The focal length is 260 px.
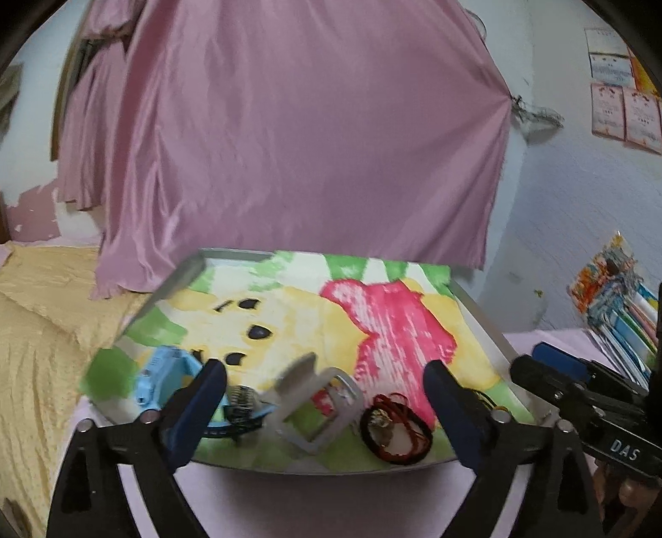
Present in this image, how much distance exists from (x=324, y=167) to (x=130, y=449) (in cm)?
90.9

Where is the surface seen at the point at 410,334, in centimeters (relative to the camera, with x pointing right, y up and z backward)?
(8.7, -7.0, -26.9)

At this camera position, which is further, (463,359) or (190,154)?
(190,154)

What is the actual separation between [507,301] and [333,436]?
1393mm

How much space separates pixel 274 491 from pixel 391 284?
0.269 m

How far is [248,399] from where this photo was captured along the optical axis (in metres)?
0.142

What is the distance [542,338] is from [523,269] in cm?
99.9

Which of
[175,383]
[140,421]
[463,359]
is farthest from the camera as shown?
[463,359]

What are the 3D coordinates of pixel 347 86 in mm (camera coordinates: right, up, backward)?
(60, 652, -755)

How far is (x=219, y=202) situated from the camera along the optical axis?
0.781m

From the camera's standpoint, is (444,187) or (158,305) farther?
(444,187)

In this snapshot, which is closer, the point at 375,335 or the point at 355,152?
the point at 375,335

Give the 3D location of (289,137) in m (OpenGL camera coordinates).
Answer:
(-0.137, 0.446, -0.792)

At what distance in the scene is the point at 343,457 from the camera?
13.5 centimetres

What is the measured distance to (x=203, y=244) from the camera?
745 millimetres

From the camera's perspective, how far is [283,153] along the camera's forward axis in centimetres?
80.9

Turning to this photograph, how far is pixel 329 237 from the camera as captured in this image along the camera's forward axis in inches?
37.39

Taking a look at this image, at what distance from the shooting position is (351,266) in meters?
0.331

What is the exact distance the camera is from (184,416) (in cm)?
6.3

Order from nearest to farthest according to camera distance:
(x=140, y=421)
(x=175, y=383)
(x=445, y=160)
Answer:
(x=140, y=421), (x=175, y=383), (x=445, y=160)

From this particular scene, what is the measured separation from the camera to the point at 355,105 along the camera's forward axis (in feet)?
2.590

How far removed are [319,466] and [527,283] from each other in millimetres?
1336

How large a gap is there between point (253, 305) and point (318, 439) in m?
0.175
